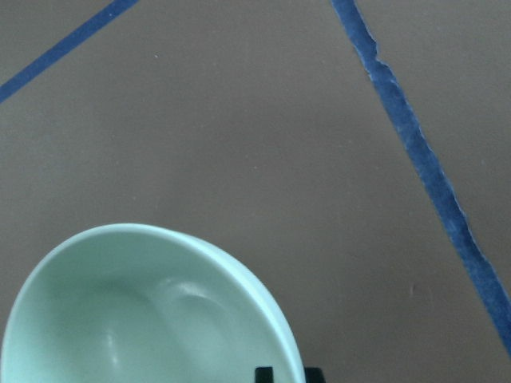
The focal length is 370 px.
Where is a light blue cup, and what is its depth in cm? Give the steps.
Position in the image: (132, 302)
Opposite edges: (15, 303), (275, 303)
Size in the image = 275 - 15 = 260 px
Physical size ≈ 12.0 cm
Distance from the camera = focal length * physical size / size in the image = 370 * 12.0 / 260 = 17.1 cm
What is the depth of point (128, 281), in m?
0.182
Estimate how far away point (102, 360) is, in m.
0.187
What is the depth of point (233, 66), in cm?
19.1
